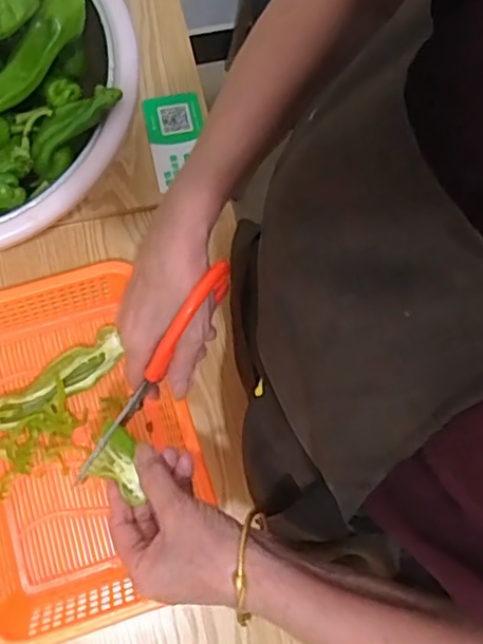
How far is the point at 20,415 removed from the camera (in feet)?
1.797

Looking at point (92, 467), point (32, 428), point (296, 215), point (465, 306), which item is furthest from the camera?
point (32, 428)

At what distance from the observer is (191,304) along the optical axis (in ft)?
1.348

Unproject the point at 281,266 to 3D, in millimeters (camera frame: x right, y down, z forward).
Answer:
(19, -29, 316)

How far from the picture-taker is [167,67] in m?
0.631

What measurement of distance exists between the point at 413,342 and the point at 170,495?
0.209 meters

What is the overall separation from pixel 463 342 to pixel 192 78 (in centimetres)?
49.0

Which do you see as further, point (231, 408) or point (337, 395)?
point (231, 408)

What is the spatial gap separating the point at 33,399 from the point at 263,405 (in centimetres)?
23.4

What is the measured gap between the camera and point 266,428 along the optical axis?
0.428m

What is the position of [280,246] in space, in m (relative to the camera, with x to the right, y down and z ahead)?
(0.019, -0.039, 0.313)

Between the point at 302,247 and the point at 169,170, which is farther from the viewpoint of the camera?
the point at 169,170

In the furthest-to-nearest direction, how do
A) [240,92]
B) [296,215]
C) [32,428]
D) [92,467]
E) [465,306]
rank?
[32,428] → [92,467] → [240,92] → [296,215] → [465,306]

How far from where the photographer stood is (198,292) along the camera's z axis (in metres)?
0.410

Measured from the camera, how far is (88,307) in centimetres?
57.5

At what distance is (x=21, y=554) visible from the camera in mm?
545

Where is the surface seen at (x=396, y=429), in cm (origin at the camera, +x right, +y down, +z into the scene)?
(6.3, 4.3, 28.1)

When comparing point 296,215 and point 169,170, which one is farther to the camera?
point 169,170

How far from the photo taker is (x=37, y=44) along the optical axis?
0.467 meters

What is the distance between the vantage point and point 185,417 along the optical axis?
0.522 m

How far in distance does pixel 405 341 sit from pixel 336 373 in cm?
4.5

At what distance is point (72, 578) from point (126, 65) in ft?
1.452

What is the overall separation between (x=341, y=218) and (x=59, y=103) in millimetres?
336
